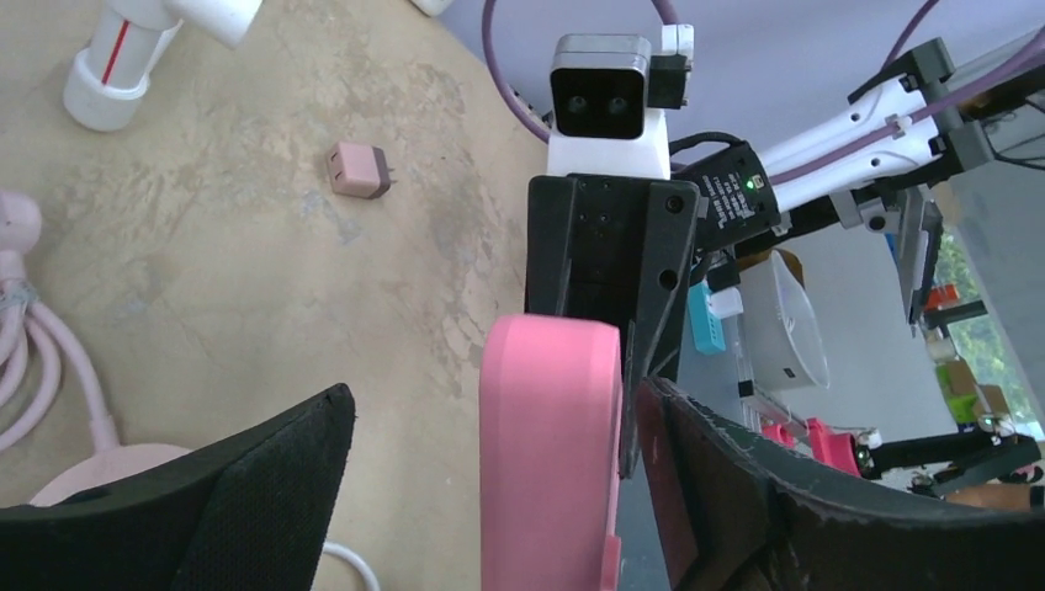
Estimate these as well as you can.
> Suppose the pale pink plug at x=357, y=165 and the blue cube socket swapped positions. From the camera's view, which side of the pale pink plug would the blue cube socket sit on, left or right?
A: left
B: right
A
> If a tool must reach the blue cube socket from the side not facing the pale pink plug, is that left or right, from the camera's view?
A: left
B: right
B
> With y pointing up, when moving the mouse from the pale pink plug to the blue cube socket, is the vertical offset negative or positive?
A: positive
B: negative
B
